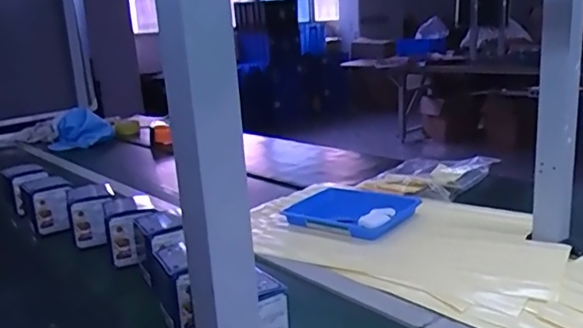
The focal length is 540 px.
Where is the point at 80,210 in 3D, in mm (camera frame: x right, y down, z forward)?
(-389, 85, 1000)

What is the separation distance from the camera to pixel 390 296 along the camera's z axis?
0.76 meters

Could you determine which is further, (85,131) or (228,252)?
(85,131)

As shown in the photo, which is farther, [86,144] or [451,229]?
[86,144]

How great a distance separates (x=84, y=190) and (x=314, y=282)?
59.4 cm

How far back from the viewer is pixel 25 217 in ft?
3.90

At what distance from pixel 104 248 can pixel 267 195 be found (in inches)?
16.82

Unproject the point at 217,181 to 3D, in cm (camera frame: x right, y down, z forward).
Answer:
(-5.6, 1.3, 40.6)

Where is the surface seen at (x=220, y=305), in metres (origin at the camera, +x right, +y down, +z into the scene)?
(-0.056, 0.111, 0.425)

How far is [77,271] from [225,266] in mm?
688

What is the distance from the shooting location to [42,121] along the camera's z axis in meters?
2.50

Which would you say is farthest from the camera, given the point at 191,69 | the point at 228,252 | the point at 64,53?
the point at 64,53

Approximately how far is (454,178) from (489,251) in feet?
1.29

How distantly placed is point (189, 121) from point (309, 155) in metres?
1.17

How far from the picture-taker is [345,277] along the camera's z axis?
2.663 feet

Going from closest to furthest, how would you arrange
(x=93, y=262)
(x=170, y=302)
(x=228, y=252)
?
(x=228, y=252), (x=170, y=302), (x=93, y=262)

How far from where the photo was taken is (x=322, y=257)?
91.4cm

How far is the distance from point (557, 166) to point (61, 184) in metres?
0.93

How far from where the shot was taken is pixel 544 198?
32.48 inches

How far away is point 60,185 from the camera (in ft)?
3.70

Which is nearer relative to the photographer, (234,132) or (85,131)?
(234,132)

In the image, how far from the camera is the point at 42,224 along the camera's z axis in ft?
3.61

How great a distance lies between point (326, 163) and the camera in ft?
4.97
